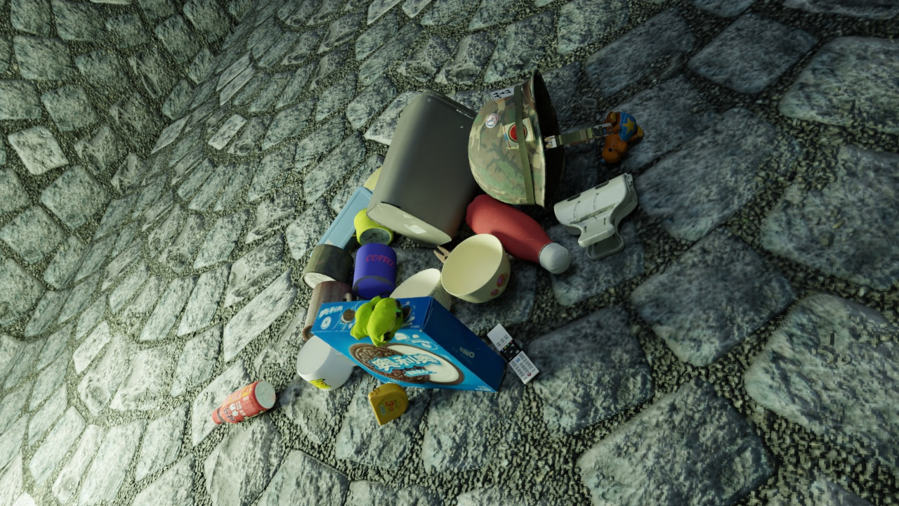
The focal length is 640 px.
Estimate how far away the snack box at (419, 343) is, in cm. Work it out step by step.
Endpoints: (310, 338), (492, 349)
True span: about 27.7 cm
Apparent span = sqrt((492 - 310)^2 + (349 - 338)^2) = 182 px
Depth = focal length * true span / apparent span = 640 * 27.7 / 182 = 97.4 cm
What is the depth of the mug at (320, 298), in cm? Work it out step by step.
Endpoints: (302, 332), (351, 288)
True span: about 12.7 cm
Apparent span = sqrt((351 - 302)^2 + (332 - 288)^2) = 66 px
Depth = focal length * true span / apparent span = 640 * 12.7 / 66 = 123.2 cm
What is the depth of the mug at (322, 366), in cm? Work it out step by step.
Endpoints: (300, 349), (346, 381)
True span: about 10.2 cm
Apparent span = sqrt((346 - 300)^2 + (381 - 349)^2) = 56 px
Depth = focal length * true span / apparent span = 640 * 10.2 / 56 = 116.6 cm
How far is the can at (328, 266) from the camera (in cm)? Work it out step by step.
Endpoints: (304, 269), (352, 268)
True span: about 10.1 cm
Apparent span = sqrt((352 - 304)^2 + (269 - 268)^2) = 48 px
Depth = focal length * true span / apparent span = 640 * 10.1 / 48 = 134.7 cm
